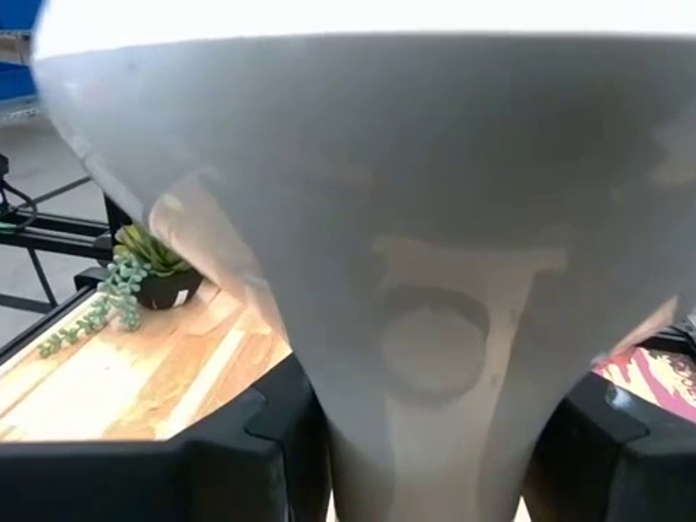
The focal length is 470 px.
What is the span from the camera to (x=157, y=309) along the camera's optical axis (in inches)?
21.37

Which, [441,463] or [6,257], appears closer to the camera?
[441,463]

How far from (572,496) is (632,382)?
0.494 m

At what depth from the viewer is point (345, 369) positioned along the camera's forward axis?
0.211 feet

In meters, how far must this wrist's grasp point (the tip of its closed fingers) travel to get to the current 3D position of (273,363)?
0.395

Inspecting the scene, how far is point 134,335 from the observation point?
1.669ft

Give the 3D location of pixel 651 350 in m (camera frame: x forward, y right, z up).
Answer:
(0.523, 0.354, -0.104)

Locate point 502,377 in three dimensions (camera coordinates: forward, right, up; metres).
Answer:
(0.061, 0.021, -0.015)

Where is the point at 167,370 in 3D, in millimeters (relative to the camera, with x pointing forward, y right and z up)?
(465, -175, -107)

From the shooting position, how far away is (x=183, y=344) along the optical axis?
1.643 feet

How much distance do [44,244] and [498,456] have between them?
0.737 meters

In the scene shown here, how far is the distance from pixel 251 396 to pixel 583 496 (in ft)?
0.165

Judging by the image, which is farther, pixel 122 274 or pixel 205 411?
pixel 122 274

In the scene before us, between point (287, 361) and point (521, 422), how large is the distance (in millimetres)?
40

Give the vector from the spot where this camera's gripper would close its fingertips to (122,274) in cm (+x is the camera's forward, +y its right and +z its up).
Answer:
(40.3, -25.6, 0.4)

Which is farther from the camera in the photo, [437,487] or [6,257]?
[6,257]

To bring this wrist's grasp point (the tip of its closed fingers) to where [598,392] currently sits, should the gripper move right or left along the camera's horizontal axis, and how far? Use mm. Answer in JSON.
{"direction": "right", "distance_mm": 22}

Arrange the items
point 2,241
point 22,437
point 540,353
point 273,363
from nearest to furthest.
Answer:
point 540,353 → point 22,437 → point 273,363 → point 2,241

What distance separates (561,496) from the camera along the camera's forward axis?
71 mm

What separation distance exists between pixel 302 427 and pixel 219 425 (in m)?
0.011

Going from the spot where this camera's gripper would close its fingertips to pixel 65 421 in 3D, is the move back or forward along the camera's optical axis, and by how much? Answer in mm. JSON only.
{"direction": "forward", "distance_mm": 297}

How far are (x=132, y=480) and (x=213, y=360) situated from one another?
1.537ft

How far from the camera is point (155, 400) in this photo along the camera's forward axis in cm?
43.1

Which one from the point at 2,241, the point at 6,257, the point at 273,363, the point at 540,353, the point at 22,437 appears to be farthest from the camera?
the point at 6,257

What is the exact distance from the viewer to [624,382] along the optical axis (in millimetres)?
473

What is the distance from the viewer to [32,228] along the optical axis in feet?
2.252

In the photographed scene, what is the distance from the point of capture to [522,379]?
0.061 m
